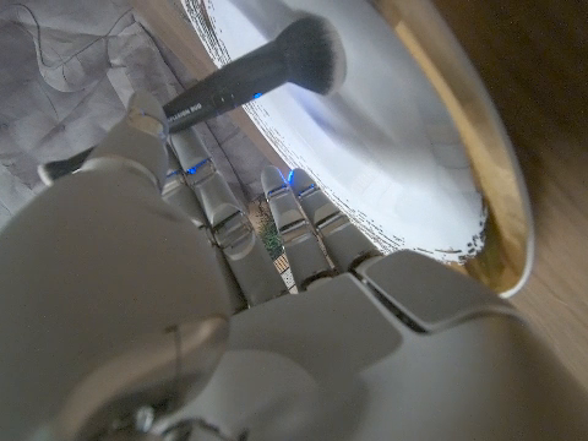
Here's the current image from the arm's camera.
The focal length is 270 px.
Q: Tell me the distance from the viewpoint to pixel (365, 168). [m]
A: Roughly 0.192 meters from the viewpoint.
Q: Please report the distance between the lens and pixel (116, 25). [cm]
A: Approximately 51.7 centimeters.
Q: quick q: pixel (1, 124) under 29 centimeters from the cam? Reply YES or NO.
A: NO
